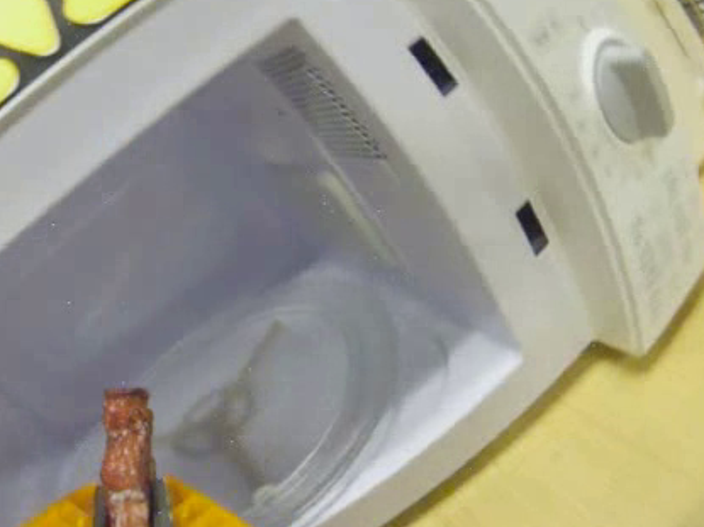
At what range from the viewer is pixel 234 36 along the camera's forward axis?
0.155 meters

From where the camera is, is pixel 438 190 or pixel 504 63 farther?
pixel 438 190

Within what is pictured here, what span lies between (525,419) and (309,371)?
129 mm

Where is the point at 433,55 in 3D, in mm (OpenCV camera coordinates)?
(35, -81, 183)

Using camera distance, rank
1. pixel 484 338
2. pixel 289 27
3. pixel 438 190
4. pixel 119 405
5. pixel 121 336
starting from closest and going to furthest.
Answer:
pixel 119 405 → pixel 289 27 → pixel 438 190 → pixel 484 338 → pixel 121 336

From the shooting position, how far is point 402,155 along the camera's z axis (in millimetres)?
194

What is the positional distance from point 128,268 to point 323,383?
0.700 feet

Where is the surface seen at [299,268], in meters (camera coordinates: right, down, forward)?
(-0.042, 0.005, 0.434)

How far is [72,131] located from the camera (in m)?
0.142

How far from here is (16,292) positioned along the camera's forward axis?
37.3 centimetres

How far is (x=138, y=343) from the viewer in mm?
427

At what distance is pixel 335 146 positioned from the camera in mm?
235

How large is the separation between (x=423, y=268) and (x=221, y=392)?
0.169 meters

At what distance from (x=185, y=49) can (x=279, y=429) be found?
21.9 cm

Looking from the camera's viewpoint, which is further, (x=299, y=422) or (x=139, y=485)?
(x=299, y=422)

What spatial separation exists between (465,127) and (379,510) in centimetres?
18.0

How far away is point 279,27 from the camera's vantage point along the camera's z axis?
0.530ft

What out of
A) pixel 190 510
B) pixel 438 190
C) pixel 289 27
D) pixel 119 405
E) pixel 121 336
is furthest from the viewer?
pixel 121 336

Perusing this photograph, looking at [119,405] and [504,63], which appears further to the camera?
[504,63]

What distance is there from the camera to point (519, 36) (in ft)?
0.559

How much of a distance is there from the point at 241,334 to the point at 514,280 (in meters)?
0.234

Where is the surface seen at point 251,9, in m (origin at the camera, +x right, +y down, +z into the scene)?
(-0.024, -0.091, 0.156)

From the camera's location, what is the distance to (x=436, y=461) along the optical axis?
23.0cm
